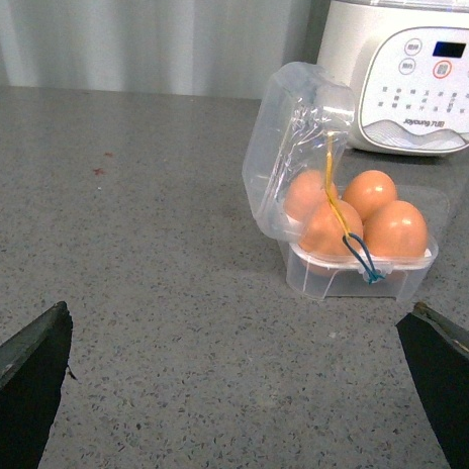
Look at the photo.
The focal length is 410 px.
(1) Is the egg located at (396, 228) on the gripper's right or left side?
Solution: Right.
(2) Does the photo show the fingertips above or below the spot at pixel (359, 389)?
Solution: Above.
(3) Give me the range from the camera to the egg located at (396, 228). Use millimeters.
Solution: Approx. 252 mm.
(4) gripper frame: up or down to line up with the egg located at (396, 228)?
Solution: Down.
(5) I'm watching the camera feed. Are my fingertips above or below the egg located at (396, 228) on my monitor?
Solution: Below.
